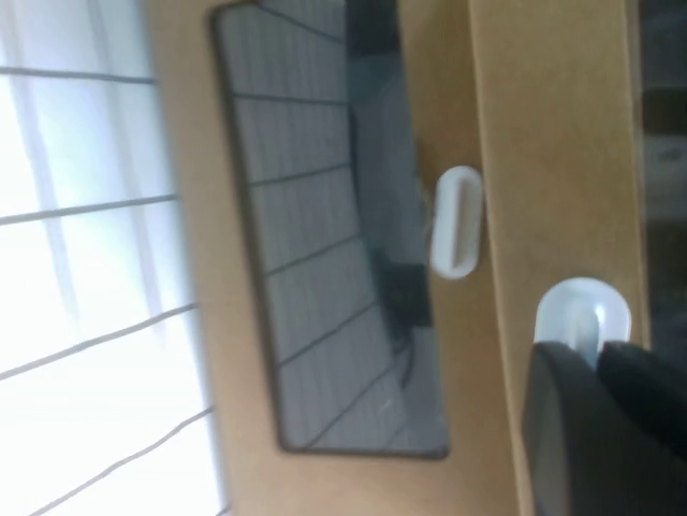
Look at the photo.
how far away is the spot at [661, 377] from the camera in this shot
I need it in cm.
10.0
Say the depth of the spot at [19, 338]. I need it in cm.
22.0
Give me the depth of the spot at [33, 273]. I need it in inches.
9.0
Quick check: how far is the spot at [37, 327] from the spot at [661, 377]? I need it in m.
0.199
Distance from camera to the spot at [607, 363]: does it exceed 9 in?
No
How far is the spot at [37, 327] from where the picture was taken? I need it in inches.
8.9
